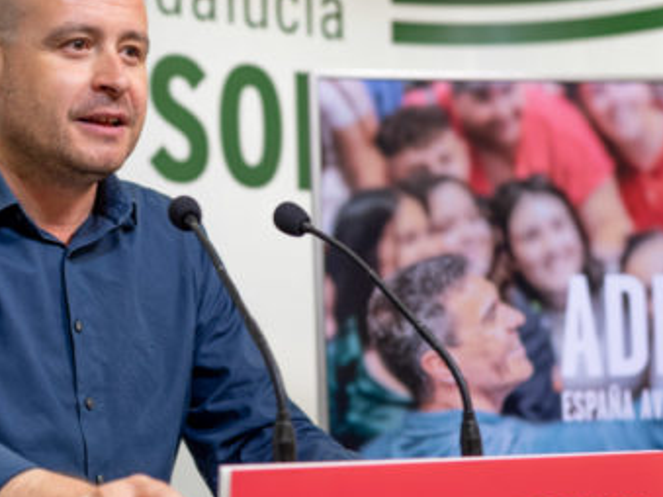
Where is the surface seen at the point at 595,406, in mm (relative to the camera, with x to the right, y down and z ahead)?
(573, 344, 3012)

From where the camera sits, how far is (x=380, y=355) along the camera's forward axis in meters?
2.95

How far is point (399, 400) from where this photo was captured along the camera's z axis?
9.69 ft

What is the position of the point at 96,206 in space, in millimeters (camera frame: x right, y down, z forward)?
(-354, -64, 2025)

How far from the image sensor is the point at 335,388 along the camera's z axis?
2.94 meters

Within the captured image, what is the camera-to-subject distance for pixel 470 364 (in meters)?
2.96

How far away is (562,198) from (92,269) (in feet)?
4.61

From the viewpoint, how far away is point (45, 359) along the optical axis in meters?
1.82

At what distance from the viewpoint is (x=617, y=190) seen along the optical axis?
3071 millimetres

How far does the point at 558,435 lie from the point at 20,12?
159cm

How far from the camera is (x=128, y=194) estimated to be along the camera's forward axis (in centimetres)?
207

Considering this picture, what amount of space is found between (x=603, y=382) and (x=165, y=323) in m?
1.34

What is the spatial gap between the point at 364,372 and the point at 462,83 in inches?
27.0

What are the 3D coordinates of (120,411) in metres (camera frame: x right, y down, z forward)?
(-0.29, 0.23, 1.87)

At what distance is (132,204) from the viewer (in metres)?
2.06

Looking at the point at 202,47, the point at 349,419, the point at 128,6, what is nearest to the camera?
the point at 128,6

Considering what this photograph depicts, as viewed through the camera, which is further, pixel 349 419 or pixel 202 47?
pixel 202 47

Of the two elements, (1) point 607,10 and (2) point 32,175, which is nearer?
(2) point 32,175

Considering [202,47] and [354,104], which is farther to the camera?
[202,47]

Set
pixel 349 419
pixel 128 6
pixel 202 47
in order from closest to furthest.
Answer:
pixel 128 6, pixel 349 419, pixel 202 47

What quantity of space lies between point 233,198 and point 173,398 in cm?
180

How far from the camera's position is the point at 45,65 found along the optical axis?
74.6 inches

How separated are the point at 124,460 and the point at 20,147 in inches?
18.7
